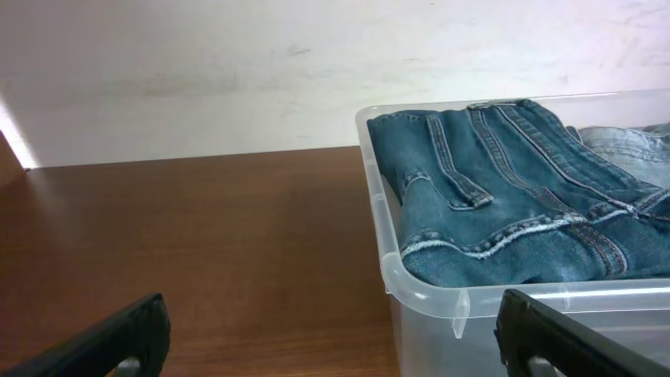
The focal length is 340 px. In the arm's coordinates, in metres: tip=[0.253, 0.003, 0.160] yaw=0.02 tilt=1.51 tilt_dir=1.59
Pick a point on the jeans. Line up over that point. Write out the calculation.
Jeans: at (527, 213)
Where the gripper would land: below the picture
Error right in the picture ≈ 0.117 m
Error up in the picture ≈ 0.110 m
Picture right, in the arm's axes = (cos(yaw), sin(yaw)) = (cos(0.02), sin(0.02)) = (1.000, 0.020)
Picture up, in the arm's axes = (-sin(yaw), cos(yaw)) = (-0.020, 1.000)
Move = error right · picture right + error up · picture up = 0.117 · (1.000, 0.020) + 0.110 · (-0.020, 1.000) = (0.115, 0.112) m
Target = tip + move = (0.253, 0.003) + (0.115, 0.112) = (0.368, 0.115) m
Distance to move = √(0.115² + 0.112²) = 0.161 m
Already lined up (within 0.02 m)? 0.161 ≥ 0.02, so no
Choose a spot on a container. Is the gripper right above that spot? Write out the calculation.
Container: at (443, 315)
Where the gripper would land: below the picture
Error right in the picture ≈ 0.045 m
Error up in the picture ≈ 0.034 m
Picture right, in the arm's axes = (cos(yaw), sin(yaw)) = (cos(0.02), sin(0.02)) = (1.000, 0.020)
Picture up, in the arm's axes = (-sin(yaw), cos(yaw)) = (-0.020, 1.000)
Move = error right · picture right + error up · picture up = 0.045 · (1.000, 0.020) + 0.034 · (-0.020, 1.000) = (0.044, 0.035) m
Target = tip + move = (0.253, 0.003) + (0.044, 0.035) = (0.297, 0.038) m
Distance to move = √(0.044² + 0.035²) = 0.056 m
Lined up (within 0.02 m)? 0.056 ≥ 0.02, so no
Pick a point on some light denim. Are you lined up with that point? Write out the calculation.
Light denim: at (633, 148)
Where the gripper would land: below the picture
Error right in the picture ≈ 0.277 m
Error up in the picture ≈ 0.229 m
Picture right, in the arm's axes = (cos(yaw), sin(yaw)) = (cos(0.02), sin(0.02)) = (1.000, 0.020)
Picture up, in the arm's axes = (-sin(yaw), cos(yaw)) = (-0.020, 1.000)
Move = error right · picture right + error up · picture up = 0.277 · (1.000, 0.020) + 0.229 · (-0.020, 1.000) = (0.272, 0.235) m
Target = tip + move = (0.253, 0.003) + (0.272, 0.235) = (0.525, 0.238) m
Distance to move = √(0.272² + 0.235²) = 0.359 m
Lined up (within 0.02 m)? 0.359 ≥ 0.02, so no
